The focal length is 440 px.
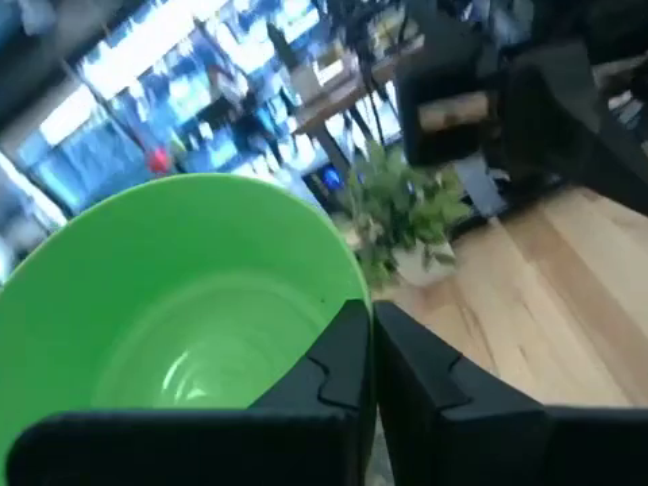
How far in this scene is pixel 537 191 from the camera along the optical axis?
51.4 centimetres

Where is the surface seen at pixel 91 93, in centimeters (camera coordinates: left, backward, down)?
(200.0, -377.2, -128.1)

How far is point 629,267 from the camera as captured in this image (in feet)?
1.23

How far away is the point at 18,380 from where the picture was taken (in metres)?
0.13

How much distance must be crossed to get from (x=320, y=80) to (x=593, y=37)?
6.461ft

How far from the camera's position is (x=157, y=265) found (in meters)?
0.15

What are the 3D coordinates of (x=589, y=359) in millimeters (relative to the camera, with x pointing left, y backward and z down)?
(-206, -333, 91)

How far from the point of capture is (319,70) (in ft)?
6.76

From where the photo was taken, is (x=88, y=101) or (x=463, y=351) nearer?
(x=463, y=351)

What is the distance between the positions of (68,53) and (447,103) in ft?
14.33

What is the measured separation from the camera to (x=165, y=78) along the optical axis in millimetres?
3740

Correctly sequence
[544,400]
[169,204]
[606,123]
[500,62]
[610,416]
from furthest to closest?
[544,400] → [500,62] → [606,123] → [169,204] → [610,416]

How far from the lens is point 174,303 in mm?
157

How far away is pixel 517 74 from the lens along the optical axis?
18.2 cm

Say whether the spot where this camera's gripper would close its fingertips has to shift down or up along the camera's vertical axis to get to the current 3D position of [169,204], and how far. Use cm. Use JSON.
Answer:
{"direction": "up", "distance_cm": 3.2}

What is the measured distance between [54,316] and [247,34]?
3.92 meters

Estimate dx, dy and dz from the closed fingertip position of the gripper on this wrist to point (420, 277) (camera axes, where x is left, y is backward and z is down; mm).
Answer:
(-99, -391, 19)

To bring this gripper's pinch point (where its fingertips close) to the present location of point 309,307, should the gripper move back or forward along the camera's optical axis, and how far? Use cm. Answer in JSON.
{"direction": "forward", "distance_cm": 3.1}

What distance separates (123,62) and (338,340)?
4.30 meters

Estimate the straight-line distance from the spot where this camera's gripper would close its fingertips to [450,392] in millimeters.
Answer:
47

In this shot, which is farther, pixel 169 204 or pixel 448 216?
pixel 448 216

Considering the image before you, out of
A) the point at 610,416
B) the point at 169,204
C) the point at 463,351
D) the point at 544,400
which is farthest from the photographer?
the point at 463,351

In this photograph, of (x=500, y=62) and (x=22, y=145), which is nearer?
(x=500, y=62)

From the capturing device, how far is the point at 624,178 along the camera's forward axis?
16.3cm

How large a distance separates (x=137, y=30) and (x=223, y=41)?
719mm

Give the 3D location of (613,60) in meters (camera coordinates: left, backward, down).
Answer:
(-0.131, -0.194, -0.083)

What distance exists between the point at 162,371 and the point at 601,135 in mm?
187
